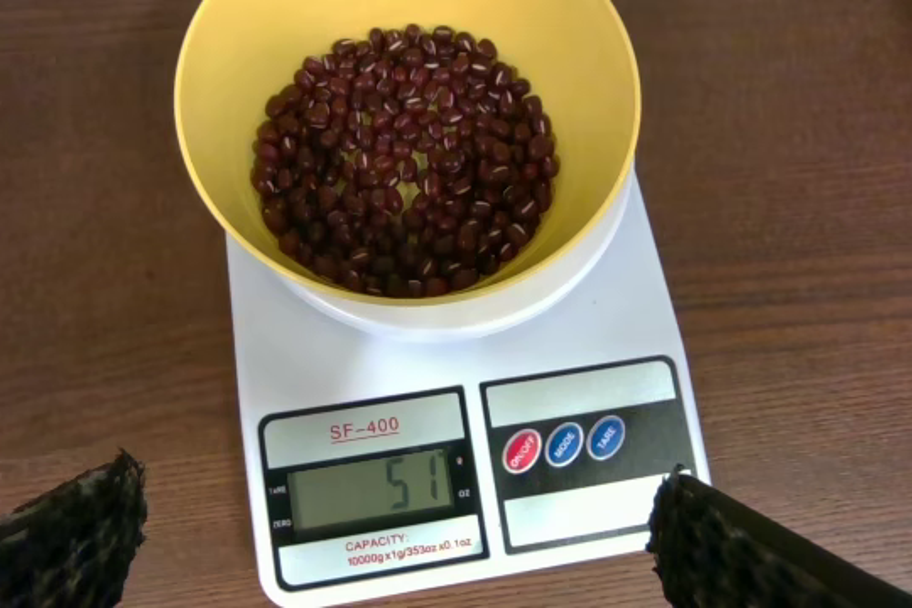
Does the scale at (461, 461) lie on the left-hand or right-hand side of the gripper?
right

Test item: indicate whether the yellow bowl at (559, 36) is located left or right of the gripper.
right

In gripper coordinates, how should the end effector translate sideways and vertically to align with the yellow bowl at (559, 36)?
4.7 cm to the right, 7.3 cm up

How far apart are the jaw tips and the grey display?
8.7 cm

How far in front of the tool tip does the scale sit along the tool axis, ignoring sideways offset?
6.9 cm

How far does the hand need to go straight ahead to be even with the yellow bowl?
11.4 cm

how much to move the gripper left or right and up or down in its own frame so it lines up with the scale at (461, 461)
1.8 cm to the right, 5.3 cm down

